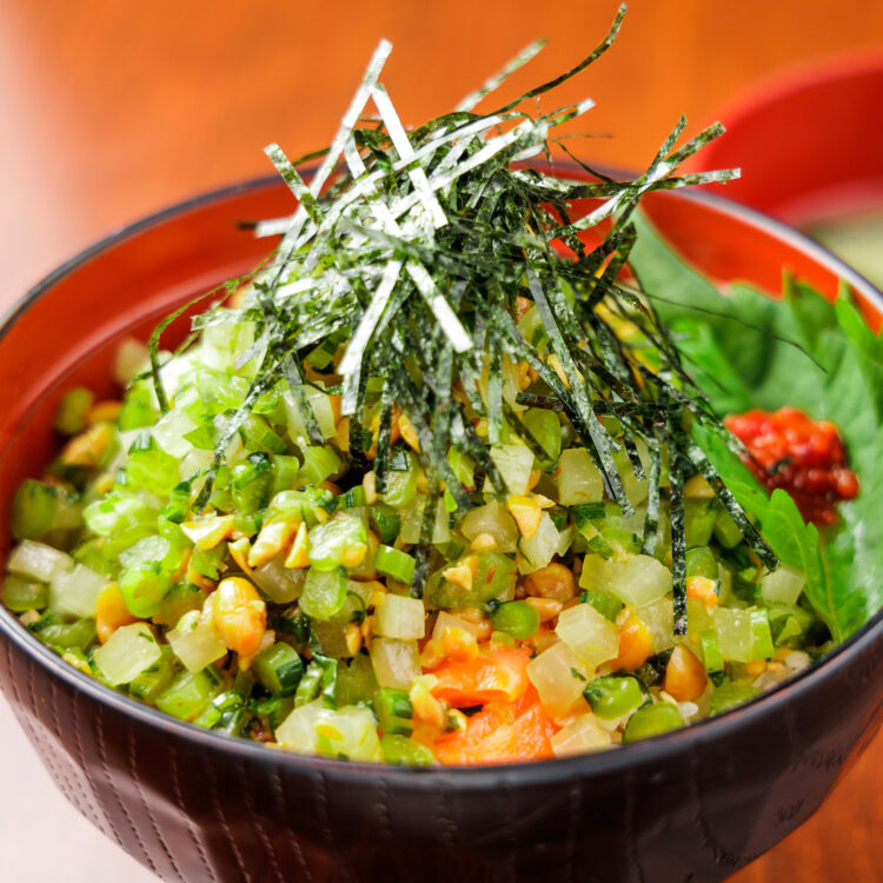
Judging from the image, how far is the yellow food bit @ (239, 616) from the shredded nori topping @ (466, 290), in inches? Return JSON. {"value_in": 2}
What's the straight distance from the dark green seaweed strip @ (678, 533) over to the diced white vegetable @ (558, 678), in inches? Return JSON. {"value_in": 1}
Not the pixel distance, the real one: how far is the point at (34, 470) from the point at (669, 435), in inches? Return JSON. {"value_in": 4}
